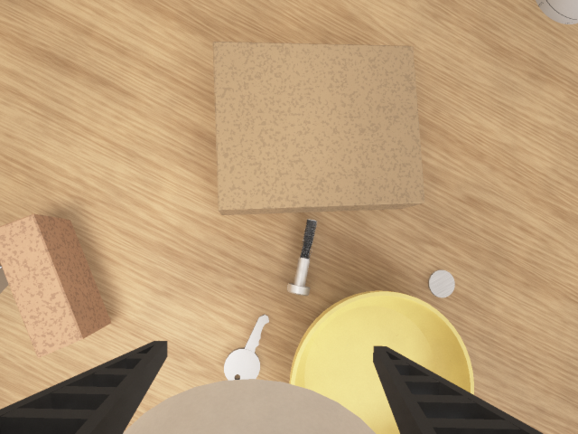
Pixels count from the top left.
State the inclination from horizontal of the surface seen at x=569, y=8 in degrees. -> 86
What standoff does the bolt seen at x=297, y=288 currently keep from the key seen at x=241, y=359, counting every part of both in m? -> 0.021
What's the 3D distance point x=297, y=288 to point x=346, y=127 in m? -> 0.108
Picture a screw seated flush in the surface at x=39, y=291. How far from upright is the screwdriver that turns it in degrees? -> 0
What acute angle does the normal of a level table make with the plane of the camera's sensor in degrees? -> 81
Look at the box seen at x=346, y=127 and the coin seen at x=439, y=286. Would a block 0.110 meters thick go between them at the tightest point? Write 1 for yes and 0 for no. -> 0
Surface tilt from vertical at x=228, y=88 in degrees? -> 90
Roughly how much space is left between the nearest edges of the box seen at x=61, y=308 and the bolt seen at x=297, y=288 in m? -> 0.115
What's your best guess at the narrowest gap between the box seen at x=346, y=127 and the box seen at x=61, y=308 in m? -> 0.091
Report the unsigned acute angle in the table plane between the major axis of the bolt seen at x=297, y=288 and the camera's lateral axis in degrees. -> 78
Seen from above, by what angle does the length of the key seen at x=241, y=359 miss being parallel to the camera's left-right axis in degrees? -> 73
